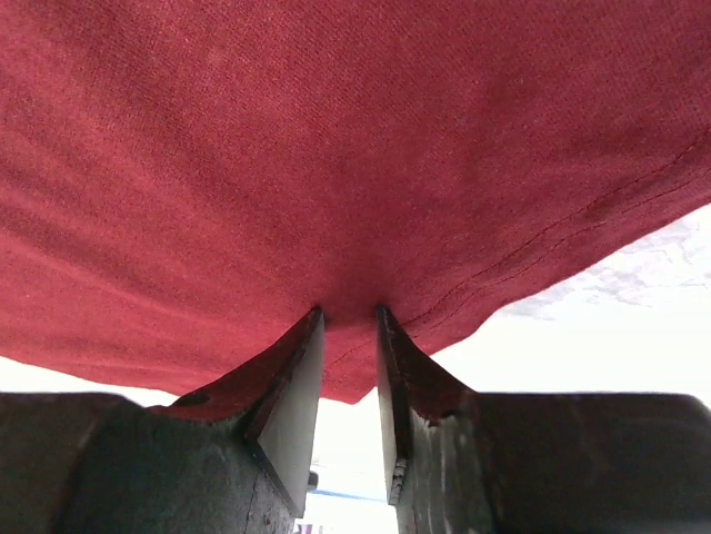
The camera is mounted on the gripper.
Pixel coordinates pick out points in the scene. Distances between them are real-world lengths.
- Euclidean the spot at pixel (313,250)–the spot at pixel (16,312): 4.5 in
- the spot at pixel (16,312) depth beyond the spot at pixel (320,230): 1.4 in
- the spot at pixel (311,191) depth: 4.1 in
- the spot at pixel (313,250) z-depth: 4.8 in
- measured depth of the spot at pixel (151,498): 1.7 in
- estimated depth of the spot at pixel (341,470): 13.4 in
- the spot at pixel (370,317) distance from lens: 5.9 in
